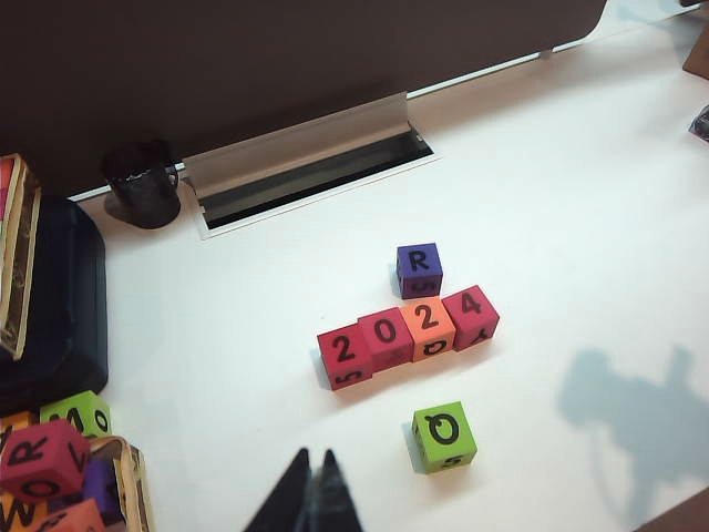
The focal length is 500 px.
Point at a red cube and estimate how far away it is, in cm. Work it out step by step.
Location: (45, 457)
Opposite edges: (35, 426), (52, 497)
Size in the image = √((52 − 35)² + (497 − 426)²) = 73 px
Real size ≈ 6.6 cm
Depth = focal length × real size ÷ size in the image = 500 × 6.6 ÷ 73 = 45.2 cm
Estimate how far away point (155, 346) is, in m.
0.624
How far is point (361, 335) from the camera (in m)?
0.569
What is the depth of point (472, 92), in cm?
90.6
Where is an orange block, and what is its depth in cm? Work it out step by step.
Location: (427, 318)
Opposite edges: (423, 300), (436, 354)
Size in the image = √((436 − 423)² + (354 − 300)²) = 56 px
Real size ≈ 6.5 cm
Depth = focal length × real size ÷ size in the image = 500 × 6.5 ÷ 56 = 58.0 cm
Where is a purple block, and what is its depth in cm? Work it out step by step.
Location: (419, 272)
Opposite edges: (396, 273), (440, 268)
Size in the image = √((440 − 396)² + (273 − 268)²) = 44 px
Real size ≈ 5.5 cm
Depth = focal length × real size ÷ size in the image = 500 × 5.5 ÷ 44 = 62.5 cm
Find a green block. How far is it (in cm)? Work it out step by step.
Location: (441, 429)
Opposite edges: (434, 407), (453, 466)
Size in the image = √((453 − 434)² + (466 − 407)²) = 62 px
Real size ≈ 6.0 cm
Depth = focal length × real size ÷ size in the image = 500 × 6.0 ÷ 62 = 48.4 cm
